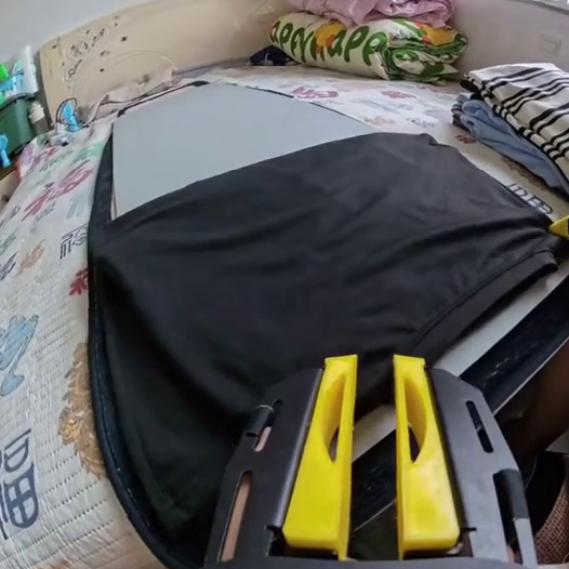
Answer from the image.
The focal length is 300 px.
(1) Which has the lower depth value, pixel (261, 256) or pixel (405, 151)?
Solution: Pixel (261, 256).
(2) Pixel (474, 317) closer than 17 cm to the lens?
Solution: Nope.
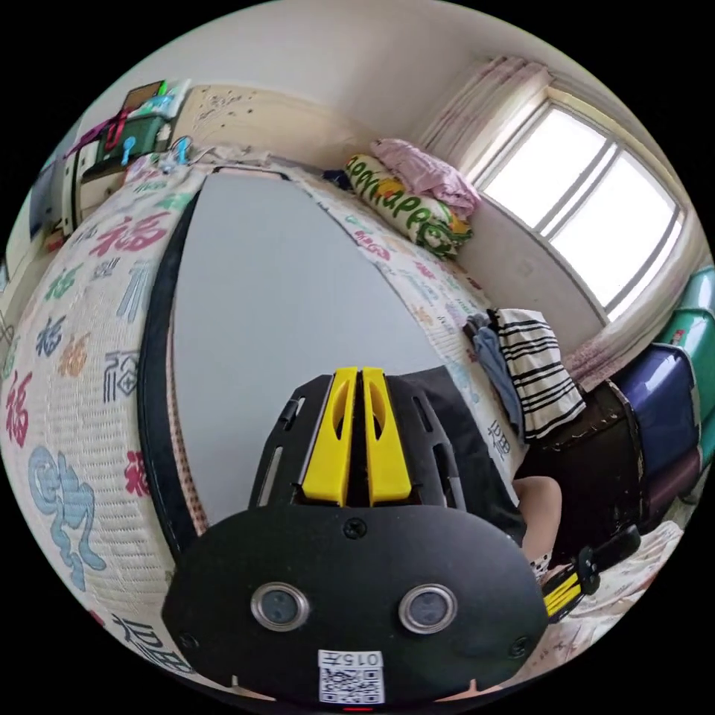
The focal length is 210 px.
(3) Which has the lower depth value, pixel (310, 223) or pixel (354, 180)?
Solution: Pixel (310, 223).
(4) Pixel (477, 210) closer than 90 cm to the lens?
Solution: Nope.
